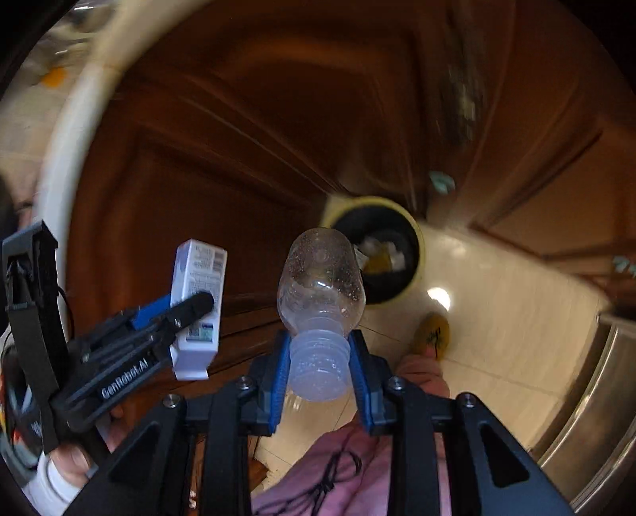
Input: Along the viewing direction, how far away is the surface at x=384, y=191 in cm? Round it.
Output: 48
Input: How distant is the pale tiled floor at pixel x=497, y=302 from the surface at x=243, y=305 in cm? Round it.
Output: 70
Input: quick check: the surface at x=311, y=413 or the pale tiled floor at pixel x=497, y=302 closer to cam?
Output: pale tiled floor at pixel x=497, y=302
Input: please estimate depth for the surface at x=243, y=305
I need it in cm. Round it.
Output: 55
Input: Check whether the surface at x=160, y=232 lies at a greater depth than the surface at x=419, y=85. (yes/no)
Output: yes
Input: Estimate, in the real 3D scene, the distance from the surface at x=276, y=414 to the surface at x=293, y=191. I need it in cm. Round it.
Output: 56
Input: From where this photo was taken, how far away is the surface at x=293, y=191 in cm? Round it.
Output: 57
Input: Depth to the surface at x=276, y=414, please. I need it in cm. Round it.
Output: 7
